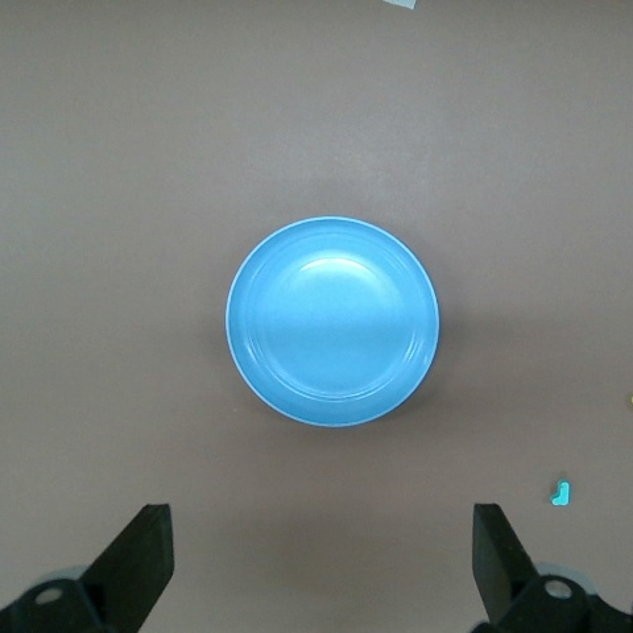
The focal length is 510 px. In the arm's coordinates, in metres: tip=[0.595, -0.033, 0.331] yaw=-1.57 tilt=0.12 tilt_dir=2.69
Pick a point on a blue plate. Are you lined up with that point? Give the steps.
Blue plate: at (332, 322)
Spot straight below the gripper: (363, 320)
Error right in the picture ≈ -0.029 m
Error up in the picture ≈ -0.002 m
Picture right, in the arm's axes = (cos(yaw), sin(yaw)) = (cos(-1.57), sin(-1.57)) = (0.001, -1.000)
Picture up, in the arm's axes = (-sin(yaw), cos(yaw)) = (1.000, 0.001)
Move = error right × picture right + error up × picture up = -0.029 × (0.001, -1.000) + (-0.002) × (1.000, 0.001) = (-0.002, 0.029) m
Target = tip + move = (0.595, -0.033) + (-0.002, 0.029) = (0.593, -0.004) m
Length of the move = √((-0.002)² + 0.029²) = 0.029 m
Lined up (within 0.02 m)? 0.029 ≥ 0.02, so no
